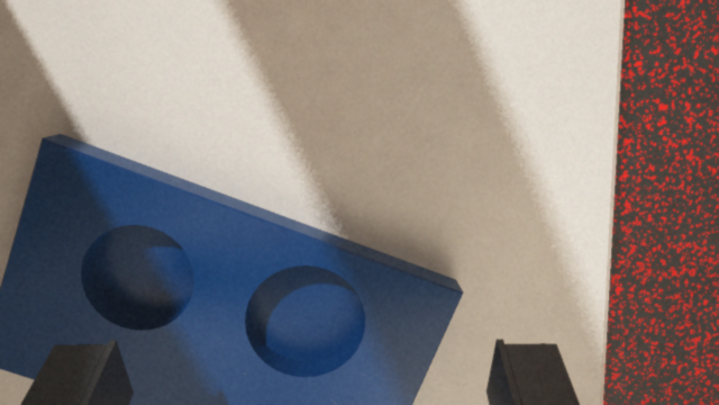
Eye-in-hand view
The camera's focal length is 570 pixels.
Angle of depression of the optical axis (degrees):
77
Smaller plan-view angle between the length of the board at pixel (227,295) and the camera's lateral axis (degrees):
22
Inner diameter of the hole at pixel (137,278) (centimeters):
2.8
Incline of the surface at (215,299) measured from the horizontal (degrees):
0
